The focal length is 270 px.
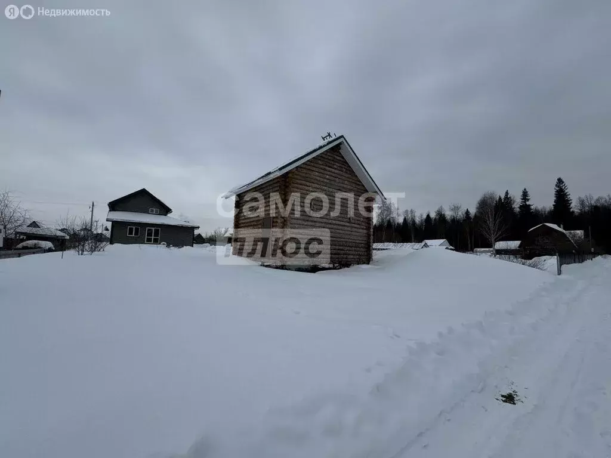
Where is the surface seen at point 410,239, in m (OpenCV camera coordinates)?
(25.63, 2.54, 65.94)

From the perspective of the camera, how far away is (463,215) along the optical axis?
68.9 metres

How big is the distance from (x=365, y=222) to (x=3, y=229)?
50.9 feet

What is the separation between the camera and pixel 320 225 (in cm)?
1160

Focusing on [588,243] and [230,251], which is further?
[588,243]

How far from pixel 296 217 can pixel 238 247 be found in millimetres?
4603

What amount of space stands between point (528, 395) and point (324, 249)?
890cm

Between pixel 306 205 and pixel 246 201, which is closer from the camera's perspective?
pixel 306 205

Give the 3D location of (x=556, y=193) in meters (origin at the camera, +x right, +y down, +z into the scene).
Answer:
(56.57, -8.00, 61.09)

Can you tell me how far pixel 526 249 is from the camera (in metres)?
29.5

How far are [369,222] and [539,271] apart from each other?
26.5 feet

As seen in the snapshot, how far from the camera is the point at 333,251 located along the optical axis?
12055 mm

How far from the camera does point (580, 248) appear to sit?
2967 cm

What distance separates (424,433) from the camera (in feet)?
8.16

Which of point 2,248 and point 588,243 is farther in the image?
point 588,243

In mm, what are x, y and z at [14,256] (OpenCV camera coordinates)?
(-12805, 1221, 11930)

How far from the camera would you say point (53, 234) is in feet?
105

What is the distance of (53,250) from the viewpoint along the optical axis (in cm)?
1631

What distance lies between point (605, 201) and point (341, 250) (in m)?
89.7

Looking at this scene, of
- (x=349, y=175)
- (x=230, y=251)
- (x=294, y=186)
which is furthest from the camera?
(x=230, y=251)

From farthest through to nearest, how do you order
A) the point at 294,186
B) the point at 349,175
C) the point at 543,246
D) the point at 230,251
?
the point at 543,246
the point at 230,251
the point at 349,175
the point at 294,186

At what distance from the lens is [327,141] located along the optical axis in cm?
1168

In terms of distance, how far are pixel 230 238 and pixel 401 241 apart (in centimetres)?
4900
